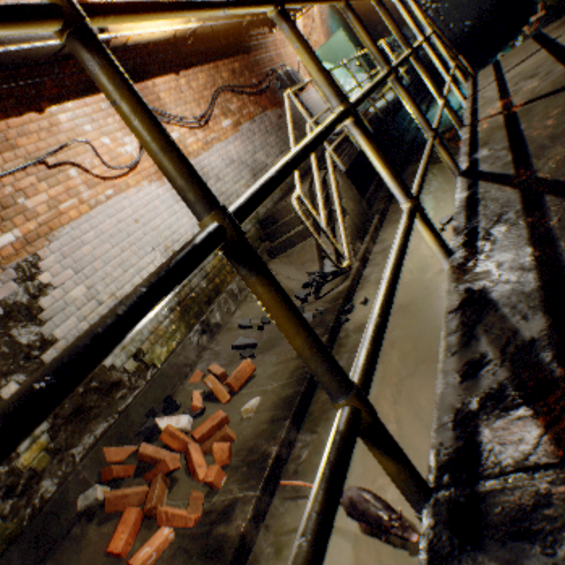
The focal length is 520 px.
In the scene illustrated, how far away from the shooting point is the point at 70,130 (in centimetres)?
523

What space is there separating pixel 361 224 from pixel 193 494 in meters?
4.48

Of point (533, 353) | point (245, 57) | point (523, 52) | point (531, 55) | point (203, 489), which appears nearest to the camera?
point (533, 353)

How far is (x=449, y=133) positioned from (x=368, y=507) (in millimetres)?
7891

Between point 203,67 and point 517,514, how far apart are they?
329 inches

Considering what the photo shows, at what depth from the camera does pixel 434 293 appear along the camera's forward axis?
4.54m

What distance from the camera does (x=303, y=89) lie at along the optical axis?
1171 cm

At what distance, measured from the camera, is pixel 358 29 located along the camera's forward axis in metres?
3.05

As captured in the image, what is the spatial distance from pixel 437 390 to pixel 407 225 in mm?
681

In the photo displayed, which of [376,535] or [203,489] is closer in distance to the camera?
[376,535]

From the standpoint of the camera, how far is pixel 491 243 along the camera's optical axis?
6.88 feet

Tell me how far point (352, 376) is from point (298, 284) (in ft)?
17.4

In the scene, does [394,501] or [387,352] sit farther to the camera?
[387,352]

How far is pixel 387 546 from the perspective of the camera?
2523 mm

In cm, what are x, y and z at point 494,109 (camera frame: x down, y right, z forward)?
(-131, 155, 417)

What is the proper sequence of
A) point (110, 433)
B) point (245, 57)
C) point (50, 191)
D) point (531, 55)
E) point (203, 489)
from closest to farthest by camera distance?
1. point (203, 489)
2. point (110, 433)
3. point (50, 191)
4. point (531, 55)
5. point (245, 57)

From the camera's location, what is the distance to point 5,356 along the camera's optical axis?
375cm

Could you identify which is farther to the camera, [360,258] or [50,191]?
[360,258]

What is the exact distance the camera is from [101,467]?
3.94 m

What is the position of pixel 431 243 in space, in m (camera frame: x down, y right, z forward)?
(-0.16, 0.58, 2.21)

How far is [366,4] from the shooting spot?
19.5 metres

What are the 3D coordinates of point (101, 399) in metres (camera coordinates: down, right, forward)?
(1.01, -1.58, 4.31)

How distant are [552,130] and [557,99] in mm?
598
